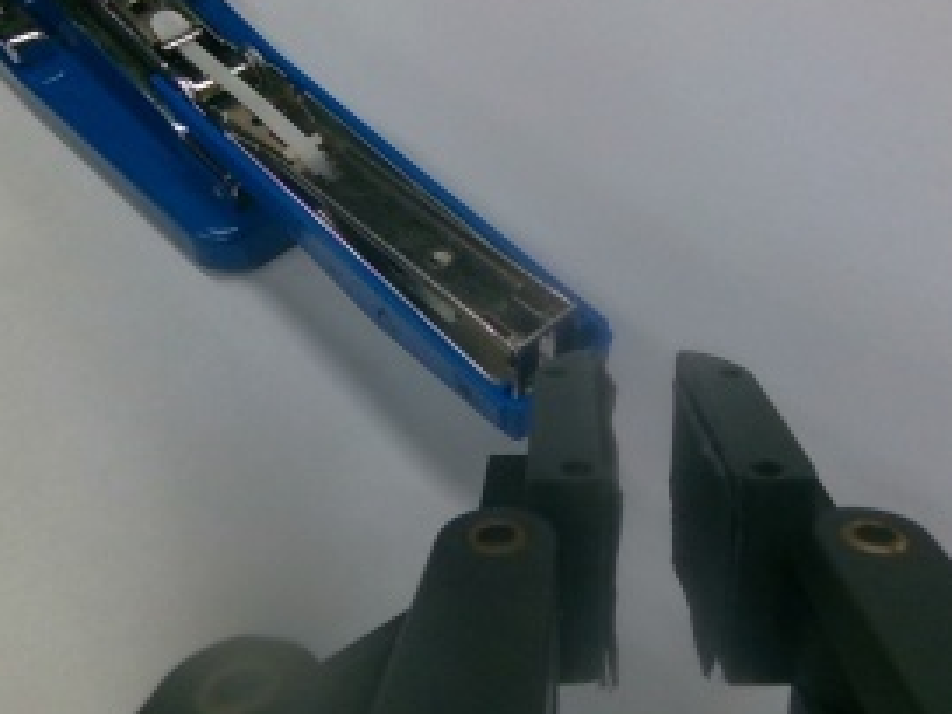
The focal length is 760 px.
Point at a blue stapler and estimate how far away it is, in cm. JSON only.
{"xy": [264, 169], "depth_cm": 14.8}
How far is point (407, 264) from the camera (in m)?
0.134
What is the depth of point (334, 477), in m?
0.148
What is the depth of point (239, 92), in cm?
15.9
